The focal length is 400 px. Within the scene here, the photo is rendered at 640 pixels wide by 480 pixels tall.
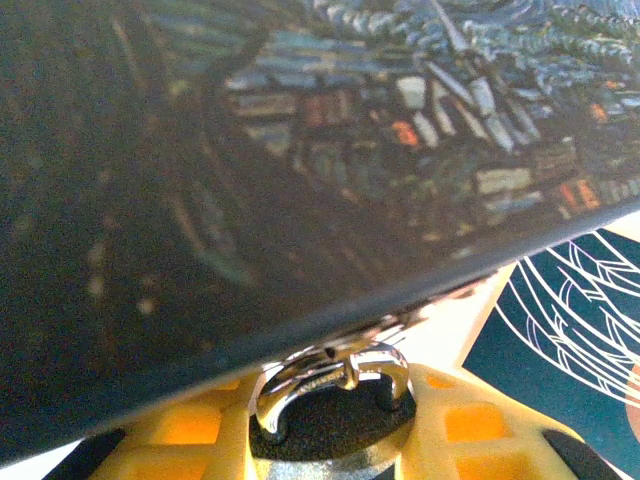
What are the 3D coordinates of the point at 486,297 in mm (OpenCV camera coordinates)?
(283, 92, 661)

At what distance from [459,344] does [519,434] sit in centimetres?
68.8

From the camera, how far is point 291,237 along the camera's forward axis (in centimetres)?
5.9

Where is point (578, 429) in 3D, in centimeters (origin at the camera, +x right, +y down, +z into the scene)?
(38.6, 27.7, 58.0)

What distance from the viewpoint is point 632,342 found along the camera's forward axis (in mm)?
538

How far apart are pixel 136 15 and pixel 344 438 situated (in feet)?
0.253

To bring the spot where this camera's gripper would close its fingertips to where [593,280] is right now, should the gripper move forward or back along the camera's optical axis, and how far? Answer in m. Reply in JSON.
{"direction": "forward", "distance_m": 0.472}

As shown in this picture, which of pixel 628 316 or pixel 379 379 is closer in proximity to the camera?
pixel 379 379

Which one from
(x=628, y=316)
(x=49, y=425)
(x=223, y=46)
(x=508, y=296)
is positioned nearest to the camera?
(x=49, y=425)

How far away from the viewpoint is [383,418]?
71 mm

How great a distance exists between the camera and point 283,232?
5.9 cm

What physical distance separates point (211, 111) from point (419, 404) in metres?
0.062

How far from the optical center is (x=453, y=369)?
701 millimetres

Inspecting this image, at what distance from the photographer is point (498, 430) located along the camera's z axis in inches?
2.43

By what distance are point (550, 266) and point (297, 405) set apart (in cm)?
63.9

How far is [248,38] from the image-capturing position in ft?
0.225

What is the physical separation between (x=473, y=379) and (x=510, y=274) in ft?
0.643

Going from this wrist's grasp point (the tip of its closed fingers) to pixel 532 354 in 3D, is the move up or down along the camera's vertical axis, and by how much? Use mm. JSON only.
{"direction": "down", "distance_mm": 143}

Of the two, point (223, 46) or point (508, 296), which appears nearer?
point (223, 46)

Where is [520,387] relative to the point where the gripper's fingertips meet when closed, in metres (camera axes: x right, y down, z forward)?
(0.325, 0.200, 0.539)

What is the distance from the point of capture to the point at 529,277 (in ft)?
2.030

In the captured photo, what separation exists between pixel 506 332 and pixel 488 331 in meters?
0.029

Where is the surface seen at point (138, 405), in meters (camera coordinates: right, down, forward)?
(-0.022, 0.020, 0.047)

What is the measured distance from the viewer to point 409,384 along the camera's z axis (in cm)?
7.4

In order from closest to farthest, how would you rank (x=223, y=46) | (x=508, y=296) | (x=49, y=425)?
(x=49, y=425)
(x=223, y=46)
(x=508, y=296)

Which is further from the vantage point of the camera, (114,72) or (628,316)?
(628,316)

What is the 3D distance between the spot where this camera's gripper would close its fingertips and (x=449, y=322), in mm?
663
